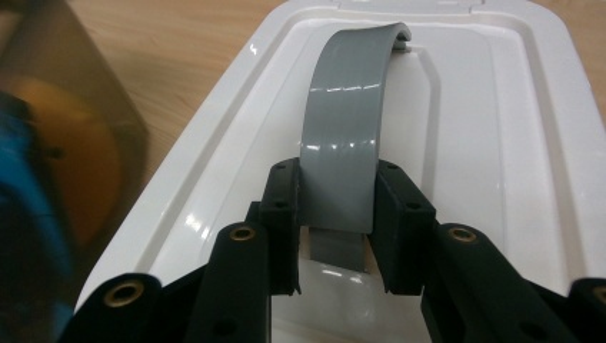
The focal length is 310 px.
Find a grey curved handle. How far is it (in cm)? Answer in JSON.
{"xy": [342, 125], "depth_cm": 10.1}
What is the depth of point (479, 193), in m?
0.145
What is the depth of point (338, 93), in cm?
10.8
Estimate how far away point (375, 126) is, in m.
0.096
